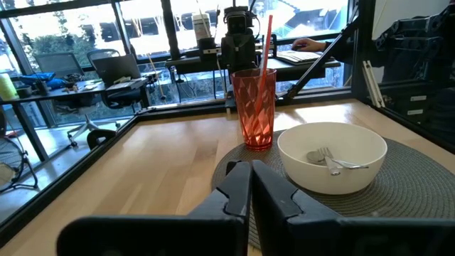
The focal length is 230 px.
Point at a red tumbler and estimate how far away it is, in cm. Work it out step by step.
Pixel: (257, 112)
Endpoints: (253, 69), (253, 150)
Size in pixels = 150 - 69 = 81 px
Real size ≈ 16.9 cm
Depth = focal length · real size / size in pixels = 230 · 16.9 / 81 = 48.0 cm
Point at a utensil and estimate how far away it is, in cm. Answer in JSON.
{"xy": [335, 173], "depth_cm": 28.1}
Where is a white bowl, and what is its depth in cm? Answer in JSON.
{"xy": [357, 146], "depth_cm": 37.6}
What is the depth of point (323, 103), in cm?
71.3
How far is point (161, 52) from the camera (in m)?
3.095
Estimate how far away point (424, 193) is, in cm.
30.6
